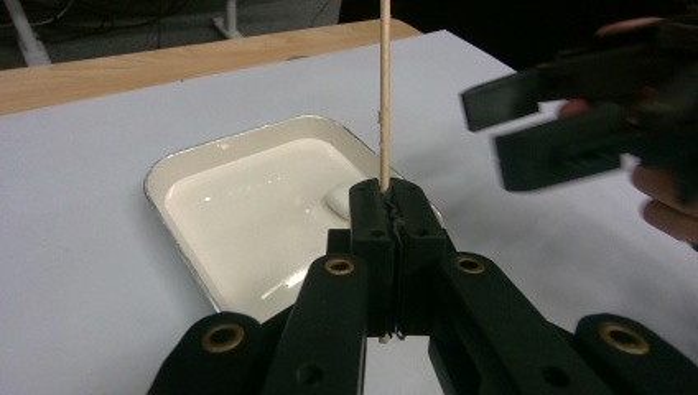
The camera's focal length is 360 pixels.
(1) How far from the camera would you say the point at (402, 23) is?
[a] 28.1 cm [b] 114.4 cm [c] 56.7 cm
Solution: [c]
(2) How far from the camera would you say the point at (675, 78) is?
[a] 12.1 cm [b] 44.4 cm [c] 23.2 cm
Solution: [a]
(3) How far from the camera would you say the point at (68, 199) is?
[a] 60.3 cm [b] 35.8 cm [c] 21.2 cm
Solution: [c]
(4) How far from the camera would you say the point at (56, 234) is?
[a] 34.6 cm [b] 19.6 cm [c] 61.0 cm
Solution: [b]
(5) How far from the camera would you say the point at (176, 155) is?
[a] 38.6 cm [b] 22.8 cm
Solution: [b]
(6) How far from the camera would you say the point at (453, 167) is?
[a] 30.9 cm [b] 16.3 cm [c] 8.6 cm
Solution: [a]
